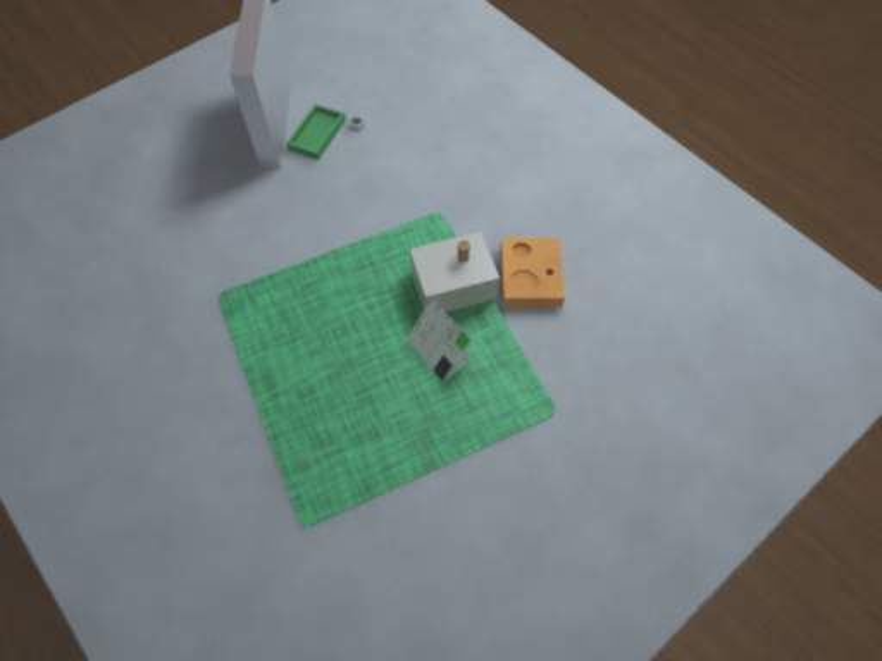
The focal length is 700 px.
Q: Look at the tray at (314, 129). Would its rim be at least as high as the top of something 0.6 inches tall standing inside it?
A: No.
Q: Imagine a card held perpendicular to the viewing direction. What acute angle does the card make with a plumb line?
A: 61 deg.
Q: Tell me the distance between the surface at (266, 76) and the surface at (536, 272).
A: 13.3 inches.
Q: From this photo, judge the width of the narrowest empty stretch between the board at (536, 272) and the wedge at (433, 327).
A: 2.6 inches.
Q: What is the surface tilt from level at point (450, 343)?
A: 55 deg.
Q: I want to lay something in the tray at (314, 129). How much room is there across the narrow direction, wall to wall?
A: 1.3 inches.
